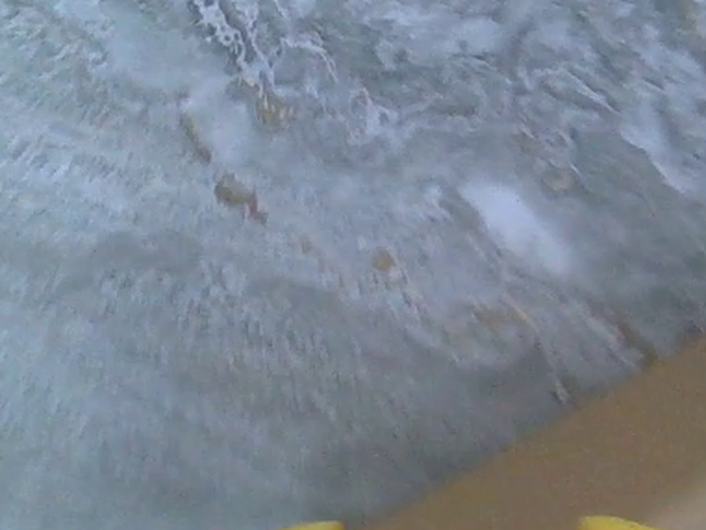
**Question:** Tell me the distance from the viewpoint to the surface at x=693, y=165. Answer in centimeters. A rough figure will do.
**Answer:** In camera coordinates, the surface at x=693, y=165 has a depth of 17 cm.

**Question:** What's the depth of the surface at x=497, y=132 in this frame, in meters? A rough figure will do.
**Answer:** In camera coordinates, the surface at x=497, y=132 has a depth of 0.16 m.

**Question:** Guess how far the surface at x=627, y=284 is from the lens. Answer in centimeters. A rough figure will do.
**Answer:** In this image, the depth of the surface at x=627, y=284 is roughly 17 cm.

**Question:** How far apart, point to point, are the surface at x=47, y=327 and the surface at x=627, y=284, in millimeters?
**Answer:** The direct distance between the surface at x=47, y=327 and the surface at x=627, y=284 works out to 130 mm.

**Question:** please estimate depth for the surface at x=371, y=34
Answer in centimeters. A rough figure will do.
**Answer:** The depth of the surface at x=371, y=34 is 16 cm.

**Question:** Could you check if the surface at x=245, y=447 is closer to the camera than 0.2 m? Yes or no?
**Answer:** Yes

